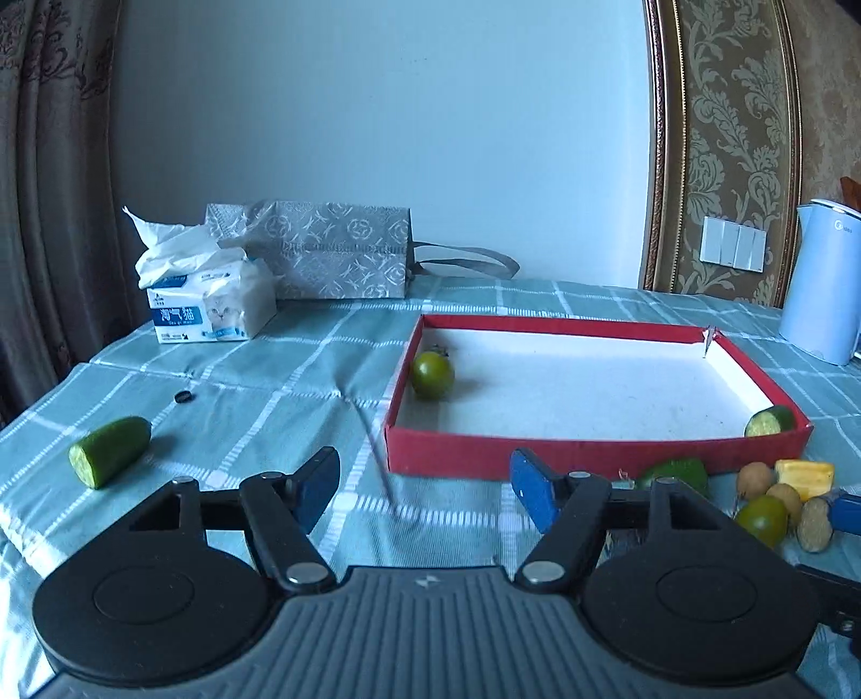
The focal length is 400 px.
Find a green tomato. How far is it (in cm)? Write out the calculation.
Position in the image: (431, 377)
Edges: (432, 351), (432, 399)
Size in pixels = 399 − 351 = 48 px
Actual size ≈ 3.6 cm
Distance from the camera = focal length × actual size / size in pixels = 400 × 3.6 / 48 = 30.0 cm
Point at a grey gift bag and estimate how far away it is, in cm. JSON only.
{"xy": [321, 251], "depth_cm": 49.9}
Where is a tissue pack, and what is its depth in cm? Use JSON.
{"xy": [219, 304], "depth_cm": 38.3}
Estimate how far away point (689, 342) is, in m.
0.367
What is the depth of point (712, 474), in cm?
21.2
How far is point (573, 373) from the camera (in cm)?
34.1
